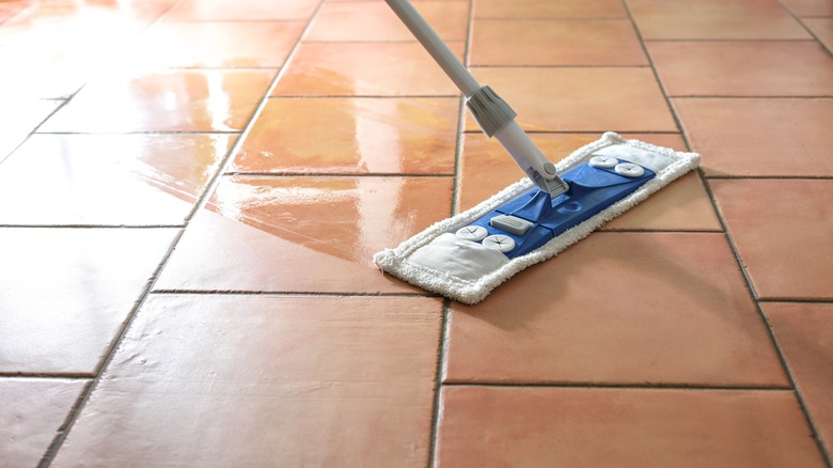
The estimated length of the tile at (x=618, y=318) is 1.0 feet.
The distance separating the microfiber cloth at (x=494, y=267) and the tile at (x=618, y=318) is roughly 0.5 feet.
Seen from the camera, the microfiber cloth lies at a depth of 5.0 feet.
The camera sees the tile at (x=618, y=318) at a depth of 4.7 feet.
